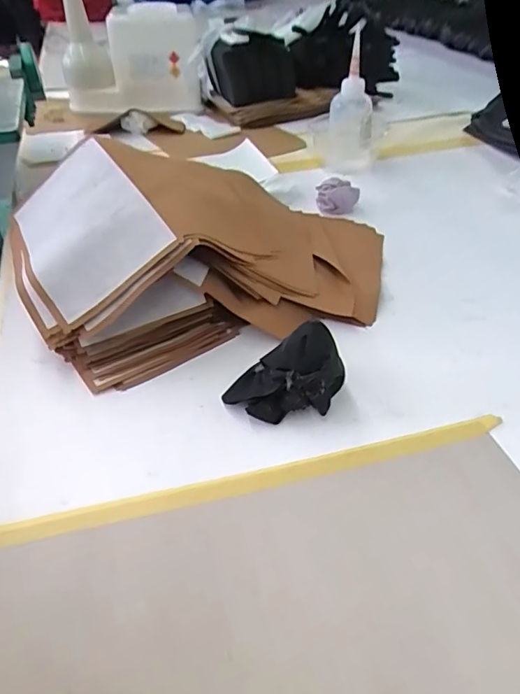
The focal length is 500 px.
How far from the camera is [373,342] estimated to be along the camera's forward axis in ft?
1.502

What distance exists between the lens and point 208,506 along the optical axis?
1.083 feet

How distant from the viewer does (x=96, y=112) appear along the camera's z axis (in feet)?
3.036

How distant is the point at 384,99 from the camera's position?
980 millimetres

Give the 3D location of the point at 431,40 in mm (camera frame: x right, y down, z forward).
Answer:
(512, -913, 1505)

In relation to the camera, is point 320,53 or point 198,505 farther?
point 320,53

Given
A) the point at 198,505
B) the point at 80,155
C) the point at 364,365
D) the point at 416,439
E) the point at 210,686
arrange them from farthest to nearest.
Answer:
the point at 80,155 → the point at 364,365 → the point at 416,439 → the point at 198,505 → the point at 210,686

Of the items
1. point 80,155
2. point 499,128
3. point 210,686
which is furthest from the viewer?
point 499,128

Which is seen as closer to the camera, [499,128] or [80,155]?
[80,155]

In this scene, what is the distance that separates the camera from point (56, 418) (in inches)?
15.40

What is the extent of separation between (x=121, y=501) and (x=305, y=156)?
0.632 meters

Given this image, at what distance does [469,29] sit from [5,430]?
1438mm

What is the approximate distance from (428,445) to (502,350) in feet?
0.471

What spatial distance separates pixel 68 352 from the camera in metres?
0.415

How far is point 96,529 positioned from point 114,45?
2.796ft

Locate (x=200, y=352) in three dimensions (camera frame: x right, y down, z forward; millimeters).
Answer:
(-54, 5, 458)

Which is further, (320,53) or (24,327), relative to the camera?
(320,53)

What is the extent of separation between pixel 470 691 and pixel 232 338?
313mm

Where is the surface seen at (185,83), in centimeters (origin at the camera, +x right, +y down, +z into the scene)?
(-13.3, -46.9, 89.9)

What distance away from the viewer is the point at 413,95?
104.2 centimetres

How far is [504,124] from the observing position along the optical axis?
2.708 feet

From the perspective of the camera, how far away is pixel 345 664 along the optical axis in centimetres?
26.1

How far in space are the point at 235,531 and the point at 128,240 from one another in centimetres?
23.9
